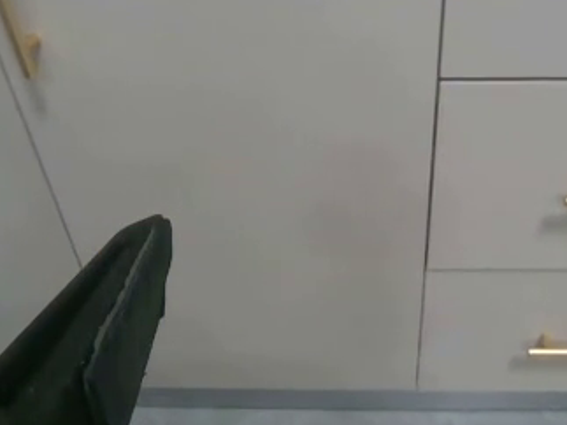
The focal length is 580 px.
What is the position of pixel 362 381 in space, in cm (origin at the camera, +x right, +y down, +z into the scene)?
(10.1, 21.5, 71.1)

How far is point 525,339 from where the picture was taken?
64.2 centimetres

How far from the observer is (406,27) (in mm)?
470

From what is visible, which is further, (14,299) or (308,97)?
(14,299)

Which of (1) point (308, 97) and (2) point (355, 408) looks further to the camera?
(2) point (355, 408)

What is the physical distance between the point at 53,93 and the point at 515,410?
0.687m

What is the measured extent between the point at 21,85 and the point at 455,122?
15.42 inches

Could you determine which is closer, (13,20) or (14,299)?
(13,20)

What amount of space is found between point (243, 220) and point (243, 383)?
257 mm

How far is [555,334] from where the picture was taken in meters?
0.635

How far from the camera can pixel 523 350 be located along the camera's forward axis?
0.653 meters

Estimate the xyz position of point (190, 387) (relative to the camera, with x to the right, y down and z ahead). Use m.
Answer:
(-0.121, 0.231, 0.765)

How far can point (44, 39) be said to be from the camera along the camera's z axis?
52.6 cm

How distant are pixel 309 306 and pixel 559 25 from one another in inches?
14.92

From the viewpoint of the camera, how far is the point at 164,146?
1.857 feet

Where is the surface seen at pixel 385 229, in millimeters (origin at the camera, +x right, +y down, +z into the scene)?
(104, 17, 579)

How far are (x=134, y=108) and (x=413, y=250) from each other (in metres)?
0.302

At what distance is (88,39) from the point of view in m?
0.519

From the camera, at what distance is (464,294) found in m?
0.614

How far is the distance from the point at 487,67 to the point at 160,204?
34.1 cm

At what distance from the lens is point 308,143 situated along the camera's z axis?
540 mm
